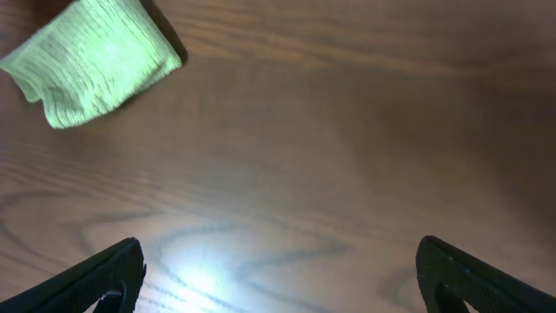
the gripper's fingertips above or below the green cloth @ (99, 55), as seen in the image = below
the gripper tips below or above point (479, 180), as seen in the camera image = below
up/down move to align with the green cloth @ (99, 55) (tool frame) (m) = 0.04 up
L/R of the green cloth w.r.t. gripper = left
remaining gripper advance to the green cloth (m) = 0.25
